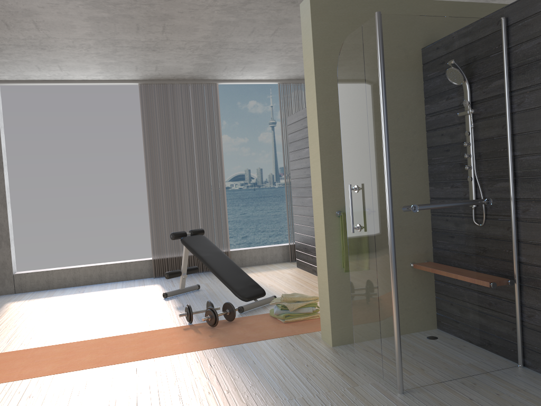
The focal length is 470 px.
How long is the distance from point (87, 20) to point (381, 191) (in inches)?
124

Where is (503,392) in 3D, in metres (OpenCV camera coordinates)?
(1.25, 1.01, 2.51)

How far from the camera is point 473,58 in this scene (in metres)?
2.67

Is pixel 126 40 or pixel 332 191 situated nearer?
pixel 332 191

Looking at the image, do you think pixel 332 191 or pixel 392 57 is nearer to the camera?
pixel 392 57

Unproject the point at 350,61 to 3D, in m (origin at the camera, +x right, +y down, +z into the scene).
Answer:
(0.48, -0.86, 2.83)

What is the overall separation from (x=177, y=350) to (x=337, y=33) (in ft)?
8.56

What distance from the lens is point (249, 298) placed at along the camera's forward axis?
4.56m

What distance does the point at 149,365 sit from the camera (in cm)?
327

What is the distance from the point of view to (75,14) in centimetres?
401

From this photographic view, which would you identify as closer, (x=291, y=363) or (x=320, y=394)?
(x=320, y=394)

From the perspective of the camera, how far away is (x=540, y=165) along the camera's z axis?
2.59 meters

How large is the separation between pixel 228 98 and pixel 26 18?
3389 cm

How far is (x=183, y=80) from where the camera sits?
6.63 metres

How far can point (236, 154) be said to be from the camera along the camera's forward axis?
122 ft

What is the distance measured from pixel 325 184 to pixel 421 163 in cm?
88

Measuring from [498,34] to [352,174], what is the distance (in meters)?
1.16

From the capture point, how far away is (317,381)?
281 cm

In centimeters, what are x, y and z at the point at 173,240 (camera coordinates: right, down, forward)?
(-139, 54, 666)

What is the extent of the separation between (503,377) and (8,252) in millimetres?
5906

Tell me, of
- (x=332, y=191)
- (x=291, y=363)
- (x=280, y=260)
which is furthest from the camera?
(x=280, y=260)

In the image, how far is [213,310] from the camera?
4008 millimetres

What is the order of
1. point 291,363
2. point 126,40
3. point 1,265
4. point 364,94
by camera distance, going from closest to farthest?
point 364,94 → point 291,363 → point 126,40 → point 1,265
